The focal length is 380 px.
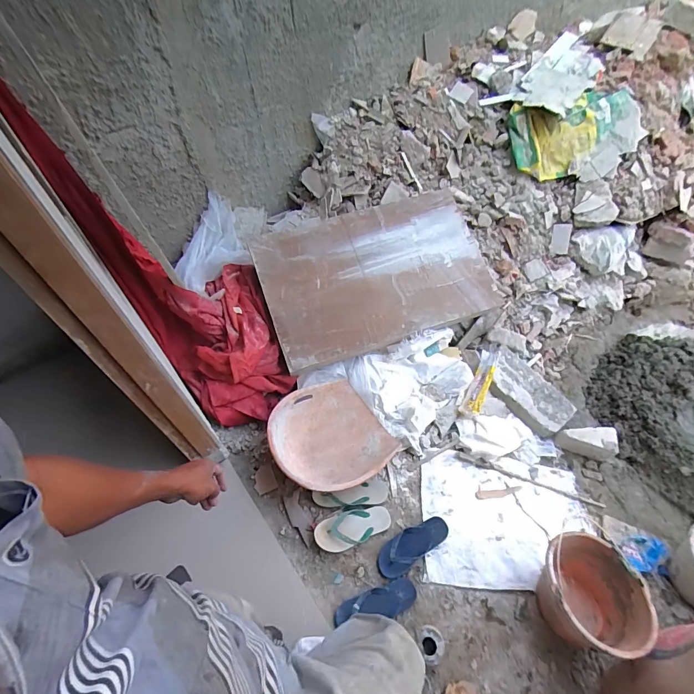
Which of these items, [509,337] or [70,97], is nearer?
[70,97]

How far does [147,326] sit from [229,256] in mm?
482

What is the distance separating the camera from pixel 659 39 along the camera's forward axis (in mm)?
1696

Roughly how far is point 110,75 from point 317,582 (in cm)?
174.9

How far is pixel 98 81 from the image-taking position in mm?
1209

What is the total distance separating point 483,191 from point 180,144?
135.3 centimetres

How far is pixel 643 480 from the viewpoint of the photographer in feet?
4.654

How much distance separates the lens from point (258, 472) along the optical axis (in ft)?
4.573

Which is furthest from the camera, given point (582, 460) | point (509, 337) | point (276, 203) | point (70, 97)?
point (276, 203)

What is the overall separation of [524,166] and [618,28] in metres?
0.777

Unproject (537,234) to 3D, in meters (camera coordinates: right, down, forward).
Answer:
(0.911, -0.535, 1.804)

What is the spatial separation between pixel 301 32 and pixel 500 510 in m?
2.178

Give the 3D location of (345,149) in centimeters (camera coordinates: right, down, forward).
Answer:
(-0.9, -93.6, 179.6)

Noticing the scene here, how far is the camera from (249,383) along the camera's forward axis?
4.750ft

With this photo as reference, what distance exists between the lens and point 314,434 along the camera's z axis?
1445 mm

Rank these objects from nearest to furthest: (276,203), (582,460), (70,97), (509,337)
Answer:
(70,97), (582,460), (509,337), (276,203)

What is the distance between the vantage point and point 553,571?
103.0 cm

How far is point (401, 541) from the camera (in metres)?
1.232

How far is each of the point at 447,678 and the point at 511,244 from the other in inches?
65.53

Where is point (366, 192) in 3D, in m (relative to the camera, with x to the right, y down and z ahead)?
(0.091, -0.737, 1.798)

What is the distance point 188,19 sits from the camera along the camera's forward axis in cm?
130.8

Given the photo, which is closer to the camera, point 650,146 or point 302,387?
point 302,387

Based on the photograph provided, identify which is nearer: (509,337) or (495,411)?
(495,411)
